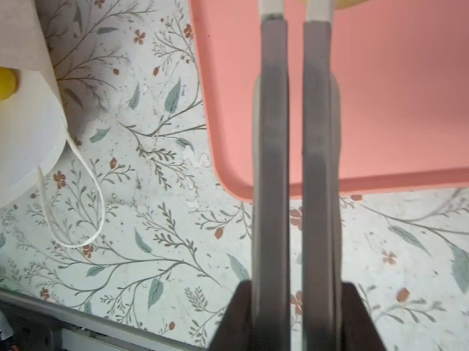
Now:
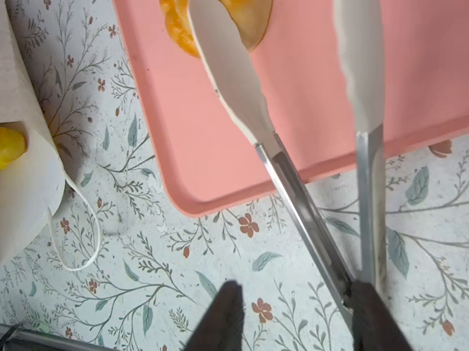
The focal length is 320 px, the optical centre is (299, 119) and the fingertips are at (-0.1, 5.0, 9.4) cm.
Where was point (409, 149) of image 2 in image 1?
out of view
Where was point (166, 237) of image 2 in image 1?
[196, 214]
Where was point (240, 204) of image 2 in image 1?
[295, 197]
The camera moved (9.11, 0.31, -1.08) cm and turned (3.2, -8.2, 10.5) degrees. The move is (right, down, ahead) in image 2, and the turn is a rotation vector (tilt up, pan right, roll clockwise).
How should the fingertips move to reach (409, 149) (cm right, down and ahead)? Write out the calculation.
Same point in image 1: out of view, so can't triangulate
Estimated depth ≈ 17.6 cm
Right of the camera ≈ 6.1 cm
Down from the camera ≈ 1.5 cm
Offset = (right, down, depth) - fingertips = (6.1, 1.5, 17.6) - (-0.1, 5.0, 9.4) = (6.2, -3.5, 8.2) cm
Between the fingers? no
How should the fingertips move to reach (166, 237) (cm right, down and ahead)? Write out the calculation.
Same point in image 1: (196, 214)
Lens distortion: small
Corrected for the turn = (196, 214) rotated by (-3.2, 8.2, -10.5) degrees = (263, 243)
Disparity in x = 263 - 166 = 97 px
Pixels from centre = 263 - 299 = -36 px
Depth = (focal length · move right - pixels from centre · move ahead) / disparity = (320 · 9.11 - (-36) · (-1.08)) / 97 = (2915.2 - 38.88) / 97 = 2876.32 / 97 = 29.7 cm
Right of the camera ≈ -12.3 cm
Down from the camera ≈ 10.3 cm
Offset = (right, down, depth) - fingertips = (-12.3, 10.3, 29.7) - (-0.1, 5.0, 9.4) = (-12.2, 5.3, 20.3) cm
Between the fingers? no
